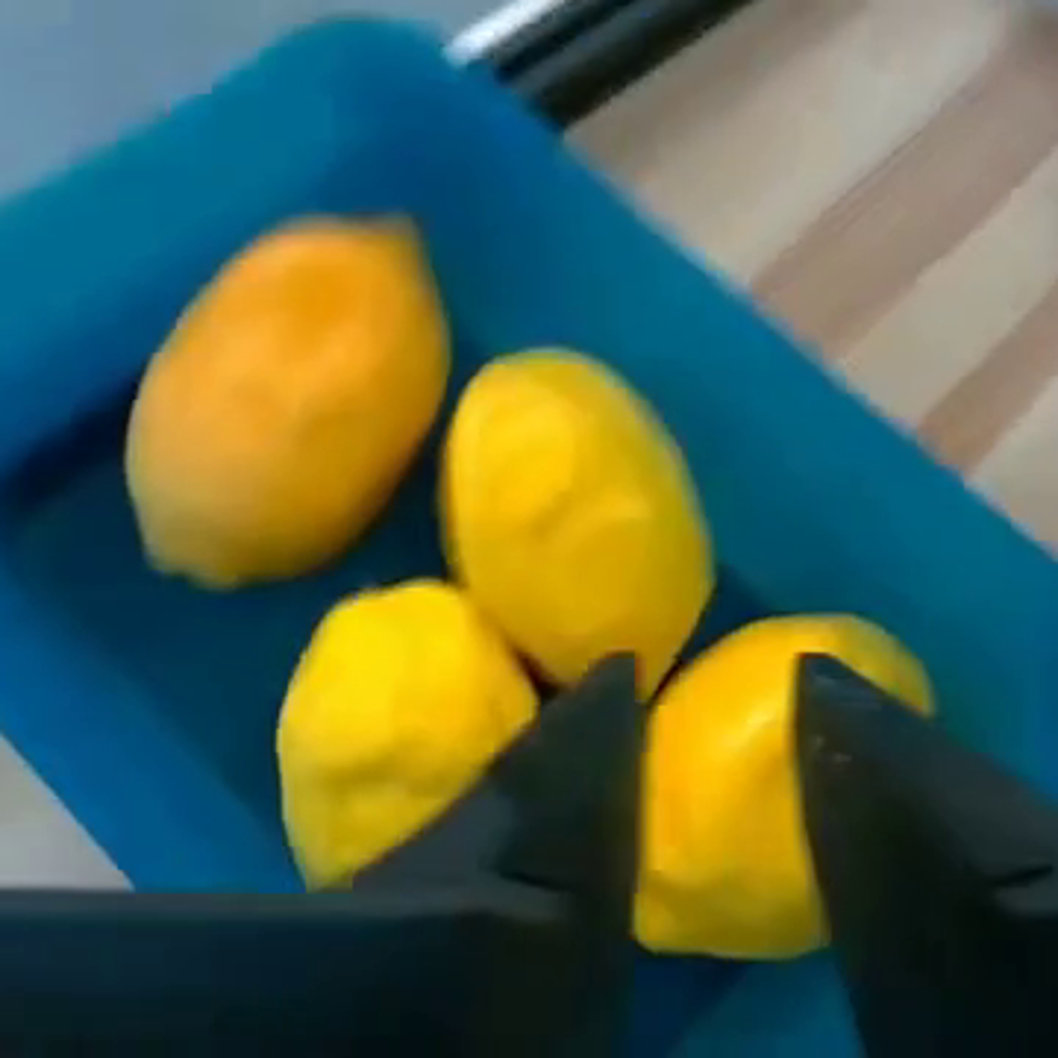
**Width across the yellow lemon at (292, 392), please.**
I'd put it at 1.8 inches.

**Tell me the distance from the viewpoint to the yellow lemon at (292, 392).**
Estimated at 6.4 inches.

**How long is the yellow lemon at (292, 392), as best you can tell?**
My estimate is 3.0 inches.

